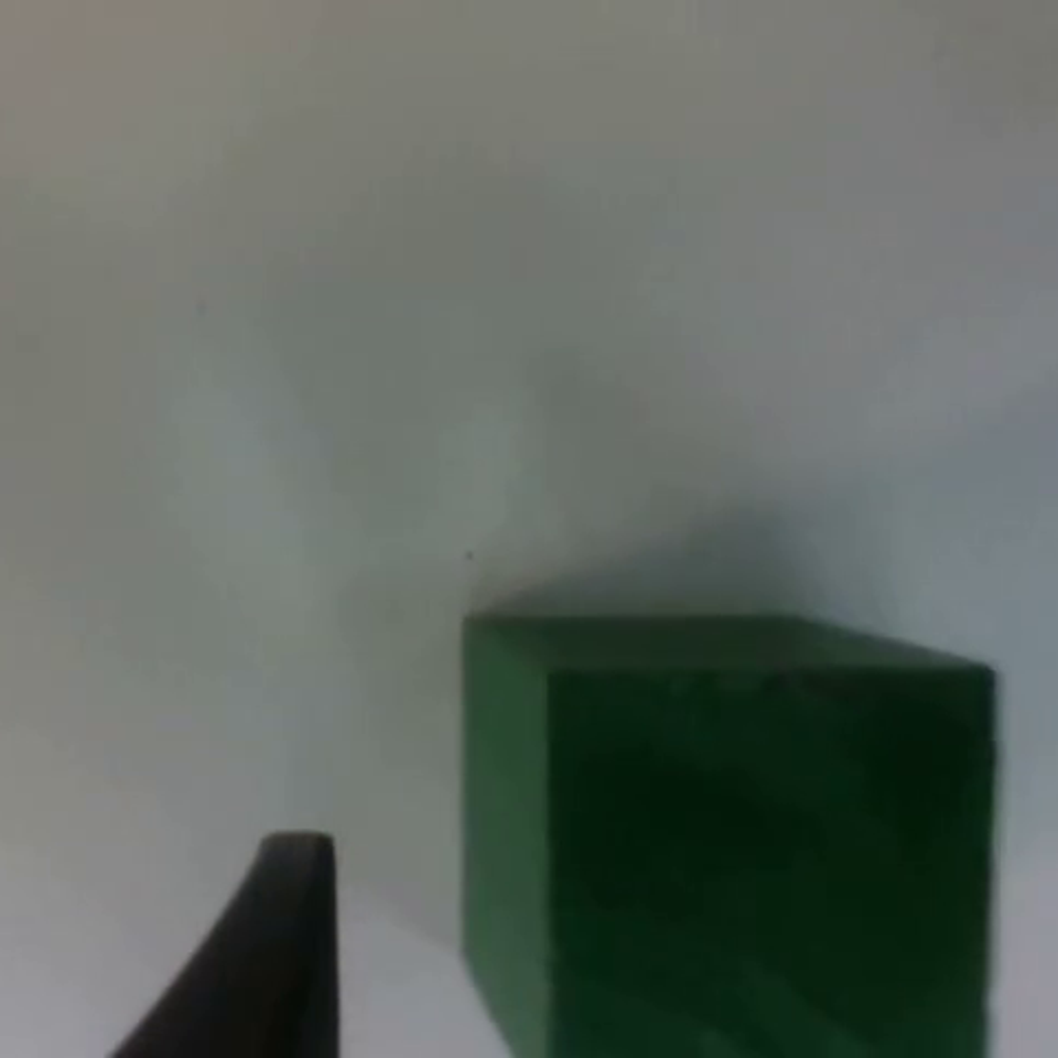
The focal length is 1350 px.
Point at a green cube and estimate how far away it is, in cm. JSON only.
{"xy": [732, 829], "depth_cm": 14.1}
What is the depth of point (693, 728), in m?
0.14
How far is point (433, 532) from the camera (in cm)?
18.7
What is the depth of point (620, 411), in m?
0.19
